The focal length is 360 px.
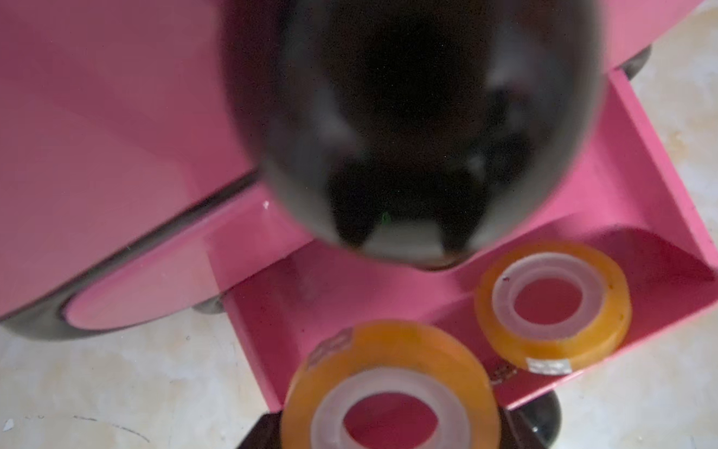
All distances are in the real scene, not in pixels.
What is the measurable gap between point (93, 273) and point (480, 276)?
0.130m

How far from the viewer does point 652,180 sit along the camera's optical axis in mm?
127

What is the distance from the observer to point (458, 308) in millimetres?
153

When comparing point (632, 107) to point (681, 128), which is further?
point (681, 128)

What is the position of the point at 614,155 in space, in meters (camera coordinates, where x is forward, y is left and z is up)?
(0.140, -0.104, 0.026)

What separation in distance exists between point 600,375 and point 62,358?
264 mm

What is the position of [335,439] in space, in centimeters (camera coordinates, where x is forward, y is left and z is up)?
(8.8, 0.5, -4.8)

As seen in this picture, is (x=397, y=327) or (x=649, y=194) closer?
(x=397, y=327)

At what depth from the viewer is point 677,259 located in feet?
0.430

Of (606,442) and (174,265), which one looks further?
(606,442)

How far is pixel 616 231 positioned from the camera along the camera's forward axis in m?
0.146

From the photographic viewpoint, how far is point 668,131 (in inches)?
5.72

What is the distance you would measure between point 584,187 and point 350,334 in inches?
4.93

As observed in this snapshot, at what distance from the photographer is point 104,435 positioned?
19.6 centimetres

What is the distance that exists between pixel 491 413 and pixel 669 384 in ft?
0.376

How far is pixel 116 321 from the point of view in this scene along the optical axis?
0.326 feet

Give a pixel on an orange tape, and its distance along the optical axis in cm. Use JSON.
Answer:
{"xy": [396, 348], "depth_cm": 7.9}

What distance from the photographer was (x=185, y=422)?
187mm
